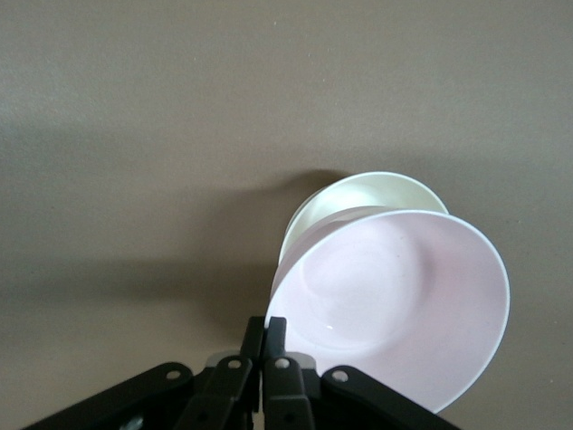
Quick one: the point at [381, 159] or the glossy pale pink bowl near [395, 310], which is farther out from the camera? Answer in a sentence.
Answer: Ranking the glossy pale pink bowl near [395, 310] and the point at [381, 159] by depth, the farther comes out as the point at [381, 159].
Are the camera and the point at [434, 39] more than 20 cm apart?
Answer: yes
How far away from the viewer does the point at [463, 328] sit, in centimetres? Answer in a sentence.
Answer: Judging by eye, the point at [463, 328] is 18.1 cm from the camera.
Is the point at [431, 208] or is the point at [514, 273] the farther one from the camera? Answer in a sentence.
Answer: Between the point at [431, 208] and the point at [514, 273], the more distant from the lens is the point at [514, 273].
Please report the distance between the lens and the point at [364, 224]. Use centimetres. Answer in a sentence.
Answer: The camera sees the point at [364, 224] at a depth of 19.4 cm.
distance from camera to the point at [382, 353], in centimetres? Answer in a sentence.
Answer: The point at [382, 353] is at a depth of 20.4 cm.
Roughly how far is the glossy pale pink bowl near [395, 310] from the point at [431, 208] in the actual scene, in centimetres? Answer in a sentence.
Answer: The 3D distance between the glossy pale pink bowl near [395, 310] and the point at [431, 208] comes to 8.4 cm.
